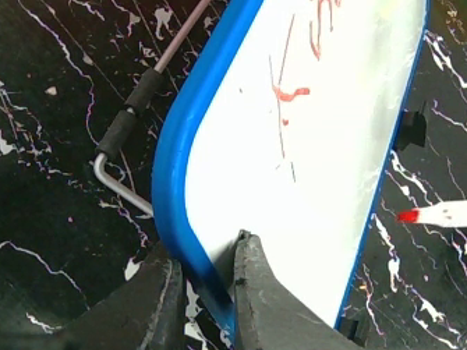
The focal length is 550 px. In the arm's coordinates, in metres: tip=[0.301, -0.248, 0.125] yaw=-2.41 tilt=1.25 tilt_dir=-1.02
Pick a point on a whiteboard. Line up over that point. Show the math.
Whiteboard: at (276, 134)
Where the gripper would land: (205, 248)
Gap right in the picture ≈ 0.013 m
Gap up in the picture ≈ 0.031 m
Picture right, in the arm's axes = (cos(yaw), sin(yaw)) = (cos(-2.41), sin(-2.41)) = (-0.744, -0.668)
Picture up, in the arm's axes = (-sin(yaw), cos(yaw)) = (0.668, -0.744)
Move = gap right × picture right + gap up × picture up = 0.013 × (-0.744, -0.668) + 0.031 × (0.668, -0.744) = (0.011, -0.032) m
Goal = tip + move = (0.301, -0.248) + (0.011, -0.032) = (0.312, -0.280) m
Distance to move = √(0.011² + (-0.032)²) = 0.034 m
Already lined up (within 0.02 m)? 0.034 ≥ 0.02, so no
